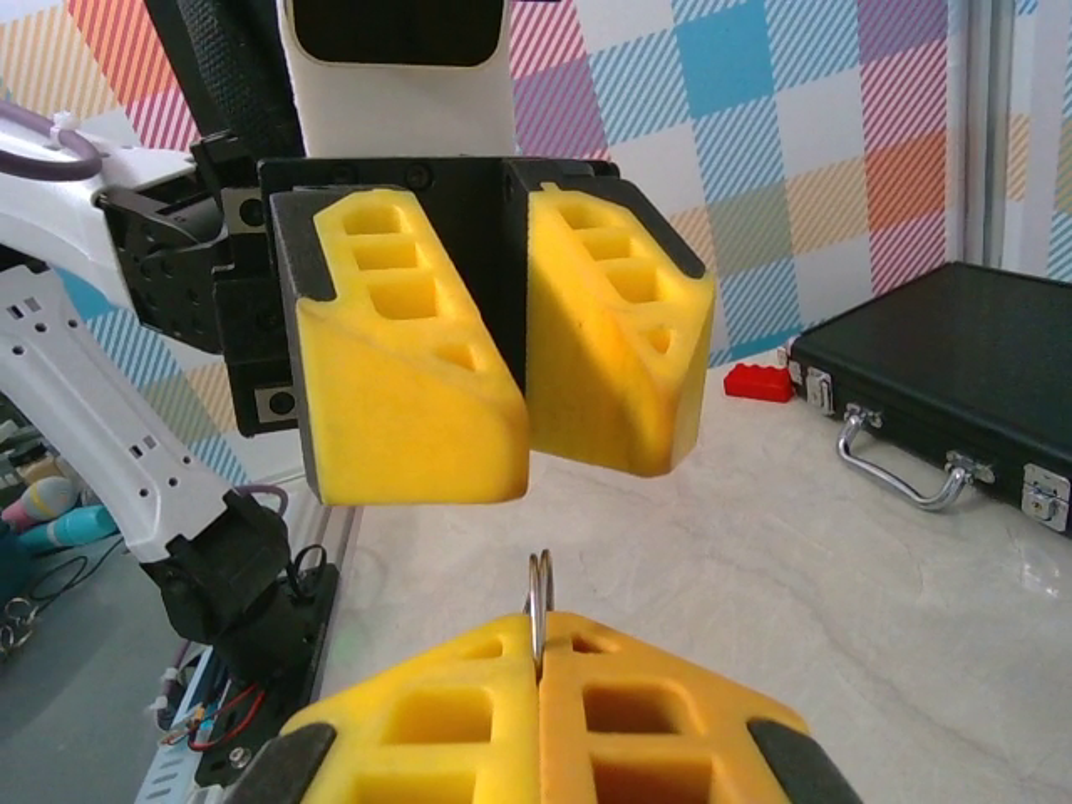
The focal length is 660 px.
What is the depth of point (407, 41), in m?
0.14
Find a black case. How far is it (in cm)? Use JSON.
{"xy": [955, 386], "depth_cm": 47.1}
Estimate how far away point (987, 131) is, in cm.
67.1
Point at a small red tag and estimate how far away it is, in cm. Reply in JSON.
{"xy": [757, 379], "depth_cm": 64.3}
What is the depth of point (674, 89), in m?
0.65
